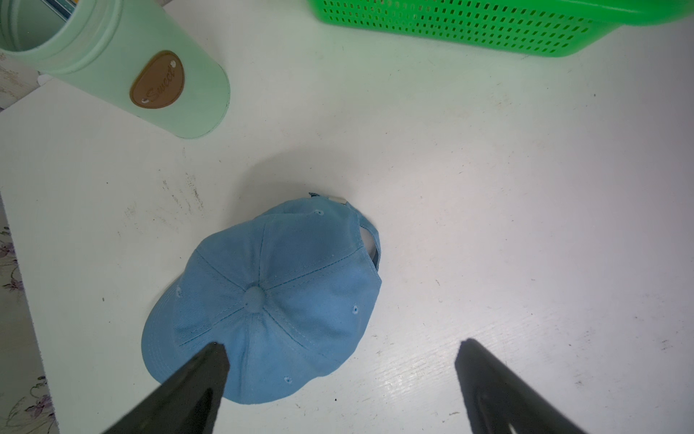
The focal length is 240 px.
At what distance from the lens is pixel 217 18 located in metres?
0.33

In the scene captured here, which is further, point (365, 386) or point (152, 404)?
point (365, 386)

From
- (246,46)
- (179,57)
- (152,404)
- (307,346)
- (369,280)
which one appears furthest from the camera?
(246,46)

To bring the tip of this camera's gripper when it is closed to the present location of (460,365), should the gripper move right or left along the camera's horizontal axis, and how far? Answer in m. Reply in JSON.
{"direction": "right", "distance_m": 0.045}

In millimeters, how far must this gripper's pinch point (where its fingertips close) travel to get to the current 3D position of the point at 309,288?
89

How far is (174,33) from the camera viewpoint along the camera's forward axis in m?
0.23

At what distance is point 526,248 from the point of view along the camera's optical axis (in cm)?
25.2

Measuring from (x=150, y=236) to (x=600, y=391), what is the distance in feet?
1.73

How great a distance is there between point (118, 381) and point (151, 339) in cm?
11.2

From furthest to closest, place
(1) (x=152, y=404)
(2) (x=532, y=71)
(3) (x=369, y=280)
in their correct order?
(2) (x=532, y=71) > (3) (x=369, y=280) > (1) (x=152, y=404)

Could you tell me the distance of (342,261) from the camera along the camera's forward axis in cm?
19.2

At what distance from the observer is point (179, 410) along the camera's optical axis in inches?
2.75

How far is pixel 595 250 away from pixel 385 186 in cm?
21.6

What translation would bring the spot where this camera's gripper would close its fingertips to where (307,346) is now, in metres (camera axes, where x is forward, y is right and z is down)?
(0.083, -0.026, 0.040)

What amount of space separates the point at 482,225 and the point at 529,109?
0.414 feet

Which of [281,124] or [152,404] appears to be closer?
[152,404]

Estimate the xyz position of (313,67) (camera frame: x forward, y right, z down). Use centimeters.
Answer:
(30.0, -3.5, -16.8)

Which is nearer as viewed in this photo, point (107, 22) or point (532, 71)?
point (107, 22)

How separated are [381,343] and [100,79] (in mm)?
345

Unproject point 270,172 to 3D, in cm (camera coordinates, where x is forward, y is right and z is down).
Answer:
(30.0, -8.8, -4.8)

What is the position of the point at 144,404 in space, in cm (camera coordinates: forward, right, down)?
(6.6, -5.4, 4.8)

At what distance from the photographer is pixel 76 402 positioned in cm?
32.3

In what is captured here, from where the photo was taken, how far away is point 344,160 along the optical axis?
0.29 metres

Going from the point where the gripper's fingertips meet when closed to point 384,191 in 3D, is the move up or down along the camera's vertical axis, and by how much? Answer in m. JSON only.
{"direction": "up", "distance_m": 0.074}

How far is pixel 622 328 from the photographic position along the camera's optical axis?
235 mm

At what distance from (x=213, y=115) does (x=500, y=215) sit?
13.71 inches

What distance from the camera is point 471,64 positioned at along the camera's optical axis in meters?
0.27
